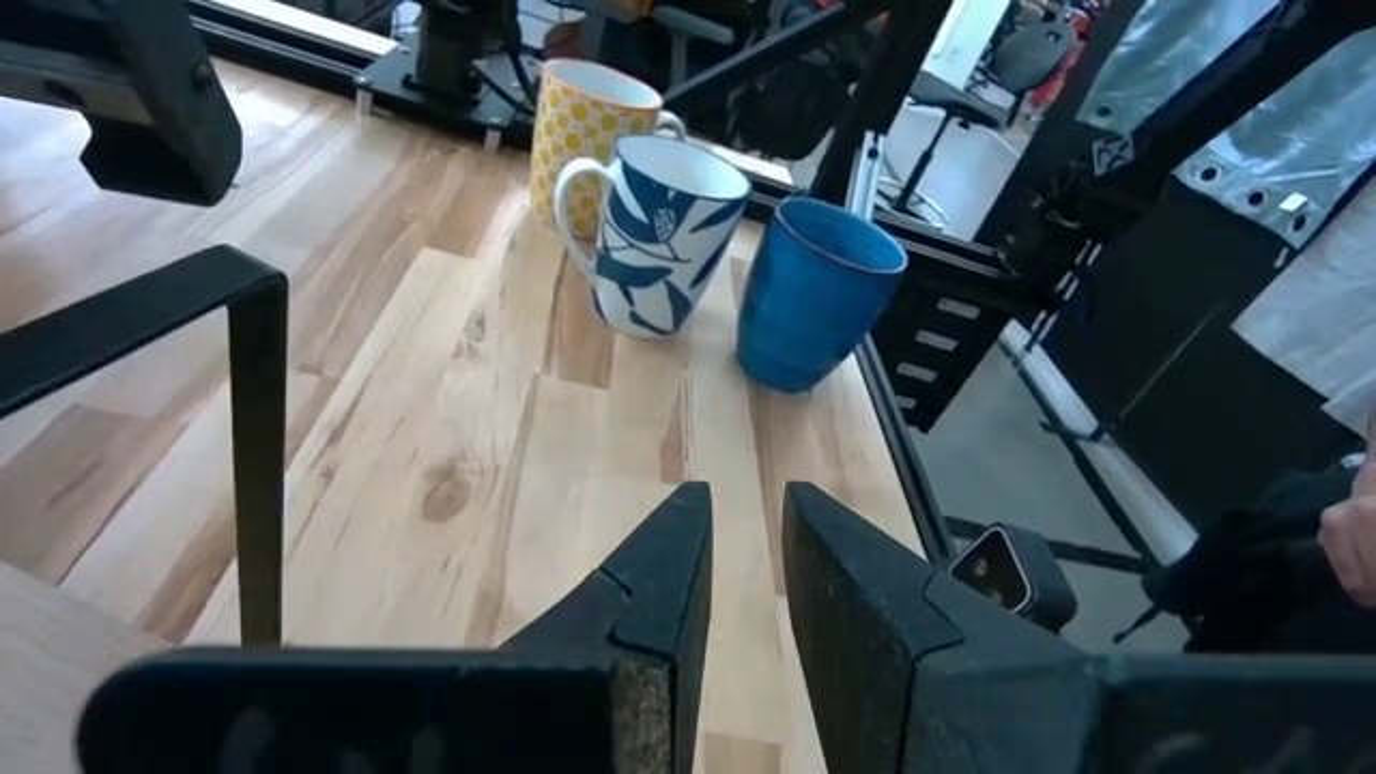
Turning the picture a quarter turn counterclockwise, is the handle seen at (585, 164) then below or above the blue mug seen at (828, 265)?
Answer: below
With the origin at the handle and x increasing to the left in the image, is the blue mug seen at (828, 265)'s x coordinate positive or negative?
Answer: negative
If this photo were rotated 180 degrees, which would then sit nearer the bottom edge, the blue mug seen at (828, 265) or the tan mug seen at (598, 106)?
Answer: the tan mug
